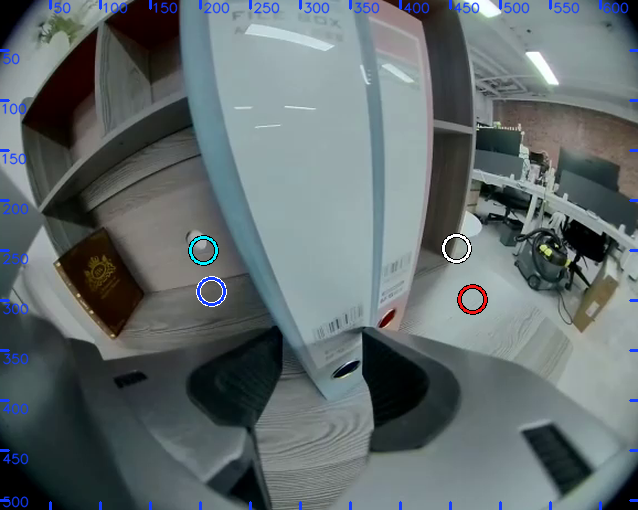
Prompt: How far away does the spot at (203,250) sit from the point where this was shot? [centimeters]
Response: 34.0 cm

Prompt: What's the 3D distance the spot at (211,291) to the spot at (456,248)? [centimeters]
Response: 61.4 cm

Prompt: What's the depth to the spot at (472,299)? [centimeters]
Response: 22.9 cm

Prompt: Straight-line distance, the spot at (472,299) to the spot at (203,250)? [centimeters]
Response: 55.7 cm

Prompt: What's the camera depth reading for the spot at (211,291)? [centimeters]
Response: 35.2 cm

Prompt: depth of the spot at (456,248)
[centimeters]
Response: 35.6 cm

